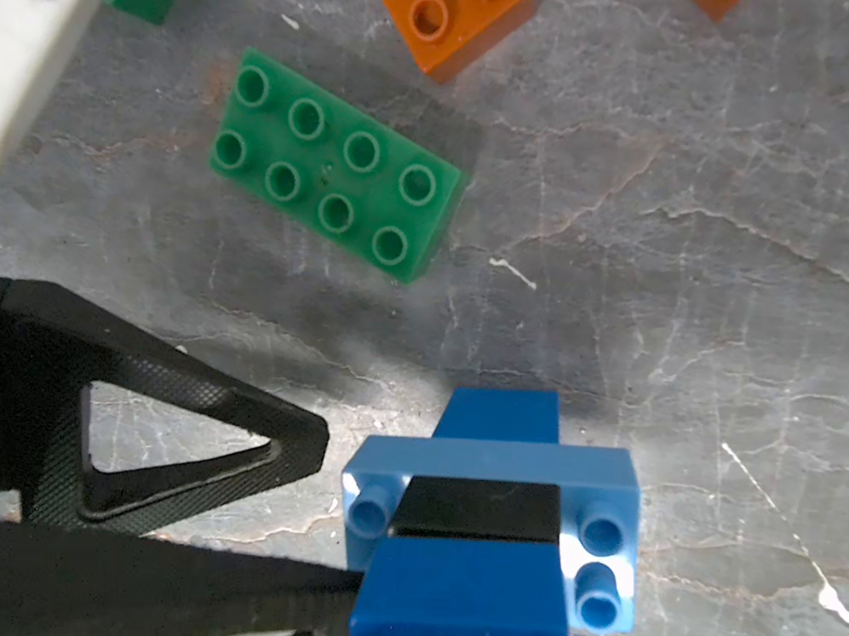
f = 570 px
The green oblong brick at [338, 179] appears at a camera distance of 15 cm.
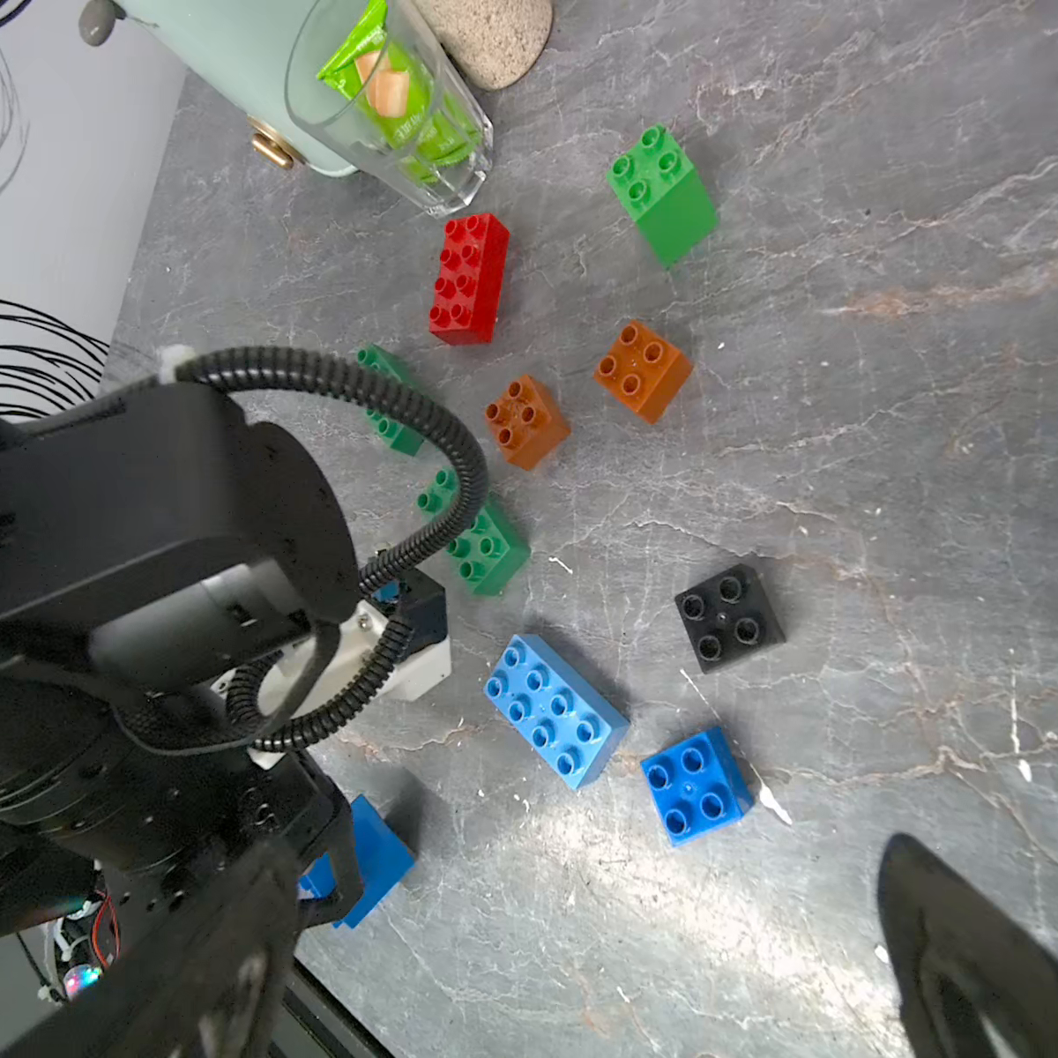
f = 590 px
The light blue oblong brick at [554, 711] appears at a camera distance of 26 cm.
